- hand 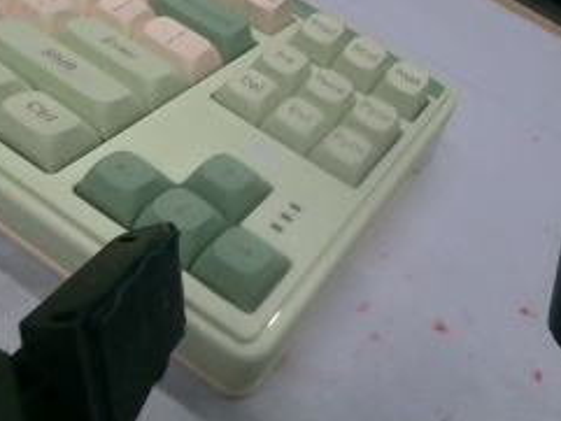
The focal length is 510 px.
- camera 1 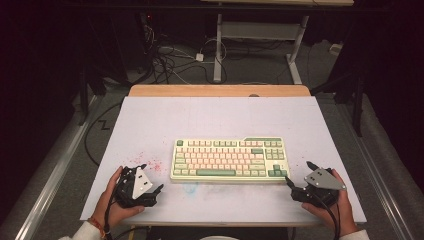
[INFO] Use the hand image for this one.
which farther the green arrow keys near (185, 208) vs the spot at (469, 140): The spot at (469, 140)
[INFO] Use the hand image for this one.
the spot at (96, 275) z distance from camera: 78 millimetres
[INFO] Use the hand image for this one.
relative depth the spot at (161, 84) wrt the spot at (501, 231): -44 millimetres
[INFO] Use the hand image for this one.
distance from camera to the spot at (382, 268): 176 millimetres
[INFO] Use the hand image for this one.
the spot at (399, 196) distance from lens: 193 millimetres
